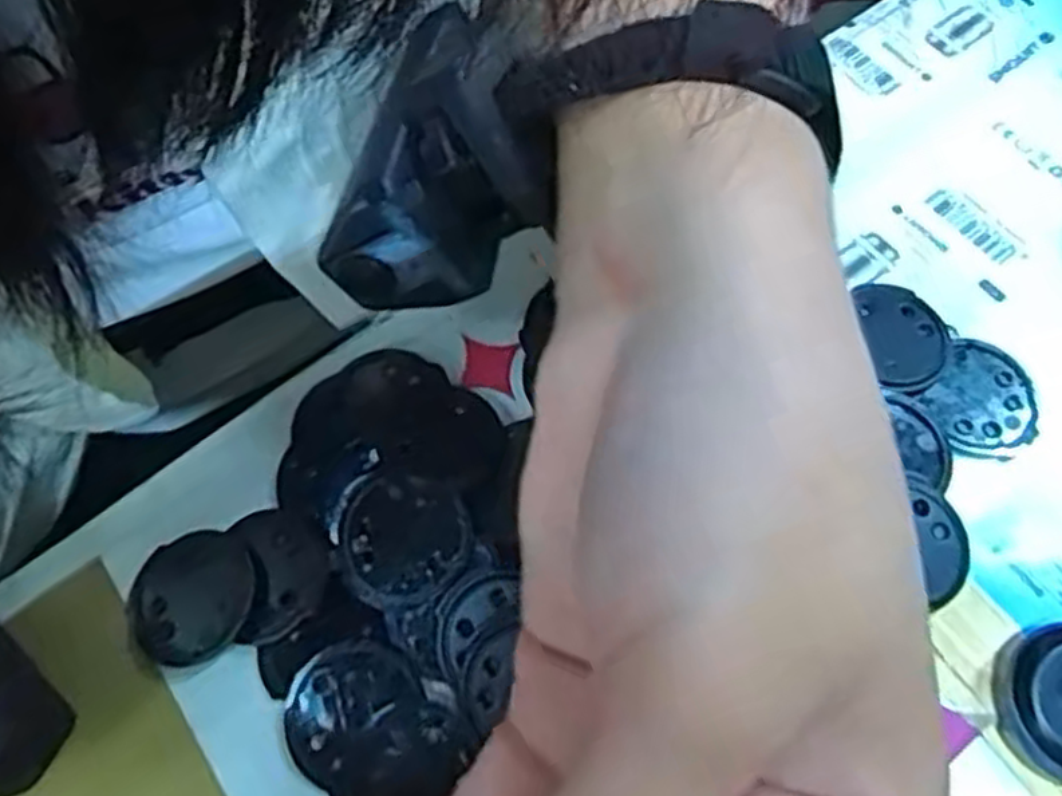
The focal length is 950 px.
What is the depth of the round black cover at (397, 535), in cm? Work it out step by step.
Opposite edges: (402, 473), (402, 613)
Physical span ≈ 3.2 cm
Span in pixels = 613 − 473 = 140 px
Distance = focal length × physical span / span in pixels = 950 × 3.2 / 140 = 21.7 cm
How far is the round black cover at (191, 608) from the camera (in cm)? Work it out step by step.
Opposite edges: (191, 532), (191, 667)
Physical span ≈ 3.1 cm
Span in pixels = 667 − 532 = 135 px
Distance = focal length × physical span / span in pixels = 950 × 3.1 / 135 = 21.8 cm
